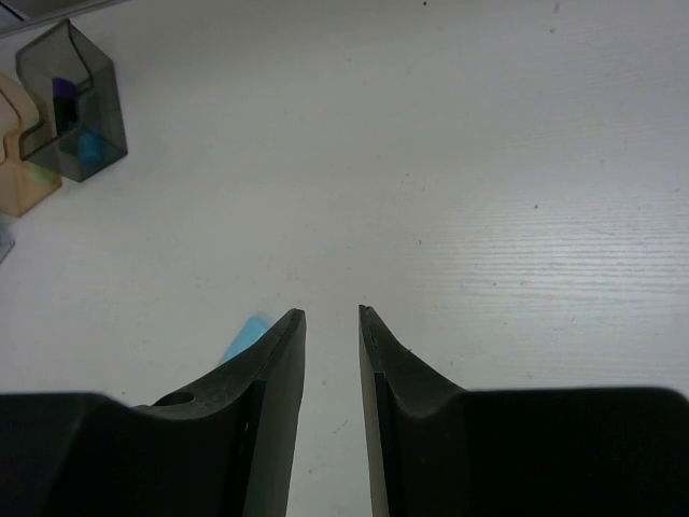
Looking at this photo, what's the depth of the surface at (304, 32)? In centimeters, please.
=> 42.6
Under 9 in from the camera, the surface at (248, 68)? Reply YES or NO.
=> NO
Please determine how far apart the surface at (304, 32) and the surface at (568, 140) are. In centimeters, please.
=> 27.5
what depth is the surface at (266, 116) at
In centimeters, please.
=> 41.2
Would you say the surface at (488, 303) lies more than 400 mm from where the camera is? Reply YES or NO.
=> NO
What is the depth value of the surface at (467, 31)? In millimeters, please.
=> 363
